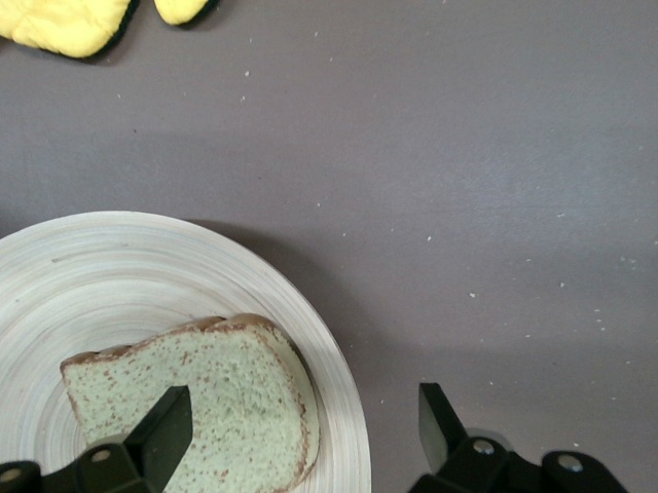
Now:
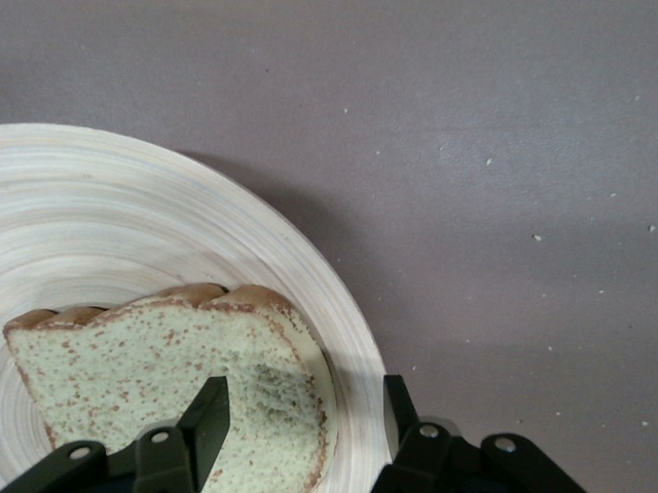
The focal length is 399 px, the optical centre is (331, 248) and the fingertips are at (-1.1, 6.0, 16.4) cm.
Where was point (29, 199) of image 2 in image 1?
[84, 266]
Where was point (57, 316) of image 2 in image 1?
[100, 353]
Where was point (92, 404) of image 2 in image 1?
[124, 422]
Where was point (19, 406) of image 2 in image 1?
[66, 430]
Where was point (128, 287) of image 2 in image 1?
[152, 328]
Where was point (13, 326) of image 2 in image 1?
[68, 362]
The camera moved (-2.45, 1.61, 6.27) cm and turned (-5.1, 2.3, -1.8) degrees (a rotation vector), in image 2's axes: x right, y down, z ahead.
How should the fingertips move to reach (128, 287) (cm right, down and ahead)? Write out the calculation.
Match in image 1: (152, 328)
Lens distortion: small
Corrected for the turn = (152, 328) rotated by (5.1, -2.3, 1.8) degrees = (133, 287)
Shift in x = 133 − 128 = 5 px, too small to triangulate
Estimated depth ≈ 18.8 cm
Right of the camera = (x − centre x) × depth ÷ focal length = (128 − 331) × 18.8 ÷ 399 = -9.6 cm
Down from the camera = (y − centre y) × depth ÷ focal length = (287 − 248) × 18.8 ÷ 399 = 1.8 cm
From the fingertips = (right, down, depth) − fingertips = (-9.6, 1.8, 18.8) − (-1.1, 6.0, 16.4) = (-8.5, -4.2, 2.4) cm
Is that point where the fingertips would close? no
